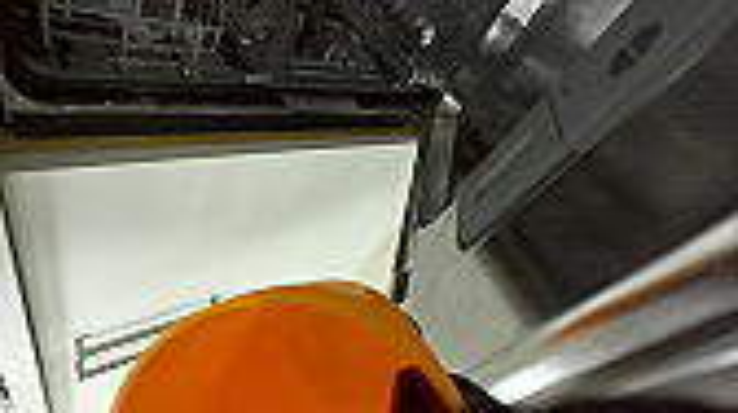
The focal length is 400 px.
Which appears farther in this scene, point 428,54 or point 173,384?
point 428,54

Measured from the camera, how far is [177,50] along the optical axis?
1.494ft

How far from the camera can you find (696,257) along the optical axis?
0.661ft

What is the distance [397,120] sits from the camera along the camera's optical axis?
65.2 cm

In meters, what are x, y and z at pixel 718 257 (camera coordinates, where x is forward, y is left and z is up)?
(0.196, -0.173, -0.025)

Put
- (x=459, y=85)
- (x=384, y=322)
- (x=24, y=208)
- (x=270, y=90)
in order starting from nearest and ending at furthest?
(x=384, y=322) → (x=24, y=208) → (x=270, y=90) → (x=459, y=85)

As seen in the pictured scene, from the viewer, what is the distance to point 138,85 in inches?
15.92

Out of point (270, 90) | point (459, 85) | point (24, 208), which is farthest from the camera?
point (459, 85)

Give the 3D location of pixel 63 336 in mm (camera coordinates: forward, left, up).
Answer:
(574, 441, -188)

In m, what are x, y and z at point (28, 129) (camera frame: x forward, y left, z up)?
(0.349, 0.300, 0.068)

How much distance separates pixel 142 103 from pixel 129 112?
0.02 metres

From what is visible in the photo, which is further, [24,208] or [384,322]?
[24,208]

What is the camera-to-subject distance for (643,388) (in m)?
0.23

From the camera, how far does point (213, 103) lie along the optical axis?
459 mm

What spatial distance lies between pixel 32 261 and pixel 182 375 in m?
0.41

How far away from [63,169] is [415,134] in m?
0.47

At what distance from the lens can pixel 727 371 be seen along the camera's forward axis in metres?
0.20

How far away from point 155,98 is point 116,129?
0.05m

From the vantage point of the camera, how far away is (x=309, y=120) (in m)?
0.53

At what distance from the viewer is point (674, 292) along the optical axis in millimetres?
213

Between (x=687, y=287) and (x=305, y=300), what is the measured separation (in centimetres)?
20.4

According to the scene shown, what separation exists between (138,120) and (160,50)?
0.331 feet

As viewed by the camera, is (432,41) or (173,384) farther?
(432,41)
